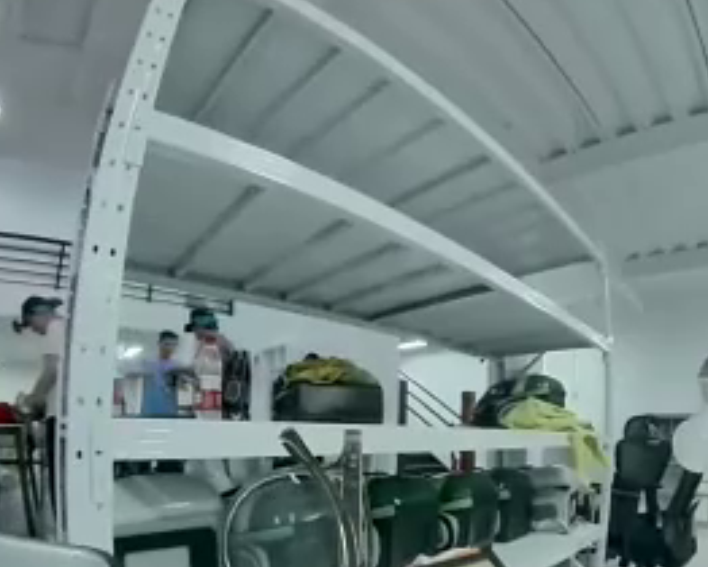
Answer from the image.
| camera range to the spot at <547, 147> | 109 inches |
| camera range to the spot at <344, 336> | 172 inches |
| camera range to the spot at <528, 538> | 48 inches |
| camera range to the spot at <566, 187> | 117 inches |
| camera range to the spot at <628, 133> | 97 inches |
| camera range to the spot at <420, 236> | 34 inches |
